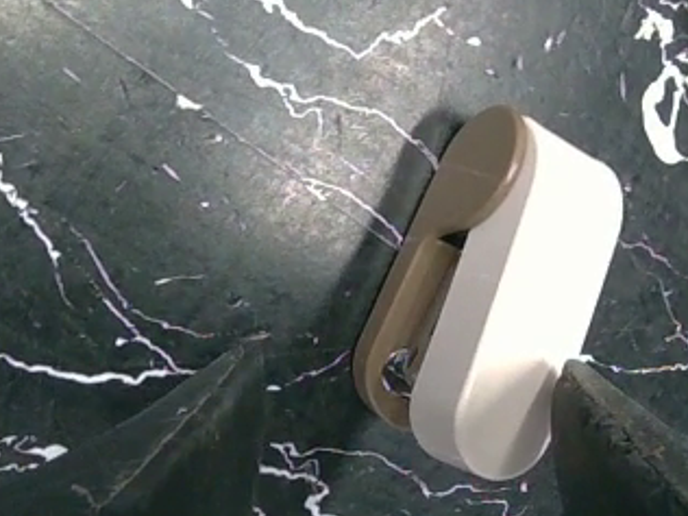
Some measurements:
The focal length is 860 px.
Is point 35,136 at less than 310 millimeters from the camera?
Yep
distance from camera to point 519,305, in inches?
6 inches
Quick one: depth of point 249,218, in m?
0.16 meters
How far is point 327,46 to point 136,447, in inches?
4 inches
